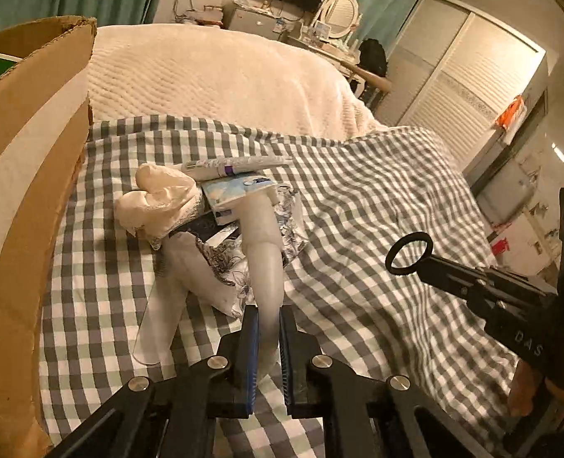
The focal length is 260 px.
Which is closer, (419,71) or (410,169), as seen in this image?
(410,169)

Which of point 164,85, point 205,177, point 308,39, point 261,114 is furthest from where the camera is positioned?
point 308,39

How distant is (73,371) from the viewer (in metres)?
0.097

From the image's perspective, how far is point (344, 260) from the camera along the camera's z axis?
0.743ft

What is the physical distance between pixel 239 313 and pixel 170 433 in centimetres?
12.4

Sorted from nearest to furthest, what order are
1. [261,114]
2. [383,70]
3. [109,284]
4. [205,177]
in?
[109,284] → [205,177] → [261,114] → [383,70]

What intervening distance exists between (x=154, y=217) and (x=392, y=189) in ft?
0.929

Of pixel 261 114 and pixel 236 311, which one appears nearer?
pixel 236 311

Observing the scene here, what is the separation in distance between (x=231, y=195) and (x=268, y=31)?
189.2 cm

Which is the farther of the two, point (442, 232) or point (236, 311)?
point (442, 232)

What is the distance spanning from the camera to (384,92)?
146.4 centimetres

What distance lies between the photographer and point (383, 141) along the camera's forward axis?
37.9 cm

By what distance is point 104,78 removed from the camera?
226 millimetres

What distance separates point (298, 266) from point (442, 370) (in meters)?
0.176

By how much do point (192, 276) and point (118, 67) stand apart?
12.10 inches

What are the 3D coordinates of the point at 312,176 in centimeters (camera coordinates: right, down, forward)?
(3.9, -6.8, 32.2)

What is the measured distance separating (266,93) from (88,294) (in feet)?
1.188

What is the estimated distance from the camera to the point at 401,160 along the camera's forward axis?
361 millimetres

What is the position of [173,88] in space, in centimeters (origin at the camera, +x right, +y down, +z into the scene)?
(-13.4, -18.3, 26.9)

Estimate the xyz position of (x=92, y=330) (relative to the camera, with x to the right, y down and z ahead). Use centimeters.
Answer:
(-12.0, 6.3, 12.0)

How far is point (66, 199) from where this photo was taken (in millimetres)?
158

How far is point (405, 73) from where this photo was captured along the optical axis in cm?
188.4

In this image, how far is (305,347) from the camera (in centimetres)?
8.8
